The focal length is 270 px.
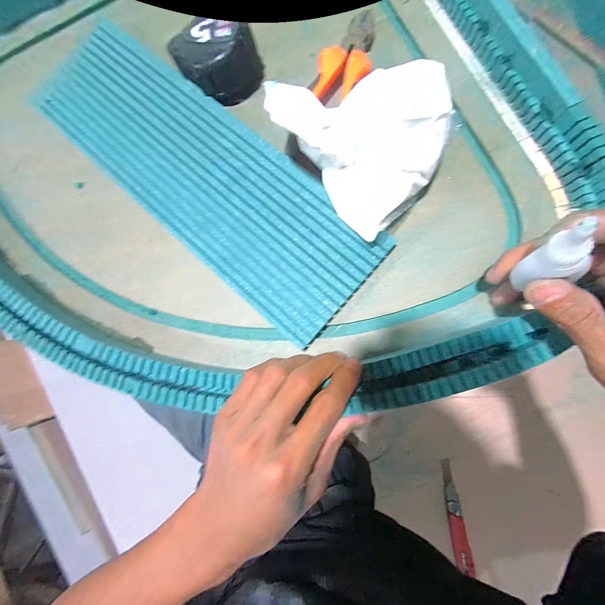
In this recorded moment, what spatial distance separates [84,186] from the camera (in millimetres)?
292

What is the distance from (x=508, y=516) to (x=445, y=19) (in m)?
0.78

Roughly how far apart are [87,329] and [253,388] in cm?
17.8

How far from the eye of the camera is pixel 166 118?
0.27 metres

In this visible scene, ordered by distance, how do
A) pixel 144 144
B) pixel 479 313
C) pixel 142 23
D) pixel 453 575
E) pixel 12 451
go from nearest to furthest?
pixel 479 313 → pixel 144 144 → pixel 142 23 → pixel 453 575 → pixel 12 451

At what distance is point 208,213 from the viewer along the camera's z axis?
252 mm

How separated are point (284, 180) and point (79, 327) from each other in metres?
0.23

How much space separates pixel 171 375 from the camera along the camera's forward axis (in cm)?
22.1

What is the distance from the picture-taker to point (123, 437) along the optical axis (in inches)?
44.38

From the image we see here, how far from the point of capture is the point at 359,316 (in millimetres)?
241

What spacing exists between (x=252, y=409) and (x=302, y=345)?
0.07 meters

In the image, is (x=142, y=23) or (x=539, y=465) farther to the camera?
(x=539, y=465)

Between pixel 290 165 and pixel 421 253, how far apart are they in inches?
5.69

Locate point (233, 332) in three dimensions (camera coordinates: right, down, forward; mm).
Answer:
(-65, 29, 256)

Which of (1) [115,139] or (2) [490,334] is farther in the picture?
(1) [115,139]

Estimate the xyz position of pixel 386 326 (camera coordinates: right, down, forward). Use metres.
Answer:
(0.074, 0.021, 0.238)

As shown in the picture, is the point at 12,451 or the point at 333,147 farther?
the point at 12,451

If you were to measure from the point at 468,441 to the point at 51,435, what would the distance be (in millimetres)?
1470

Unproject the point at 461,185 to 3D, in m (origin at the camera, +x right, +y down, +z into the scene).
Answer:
(0.145, -0.106, 0.247)

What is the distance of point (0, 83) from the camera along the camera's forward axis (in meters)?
0.31

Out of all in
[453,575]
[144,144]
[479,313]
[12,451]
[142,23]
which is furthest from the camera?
[12,451]

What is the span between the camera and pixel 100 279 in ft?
0.90

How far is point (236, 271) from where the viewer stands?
24.5cm
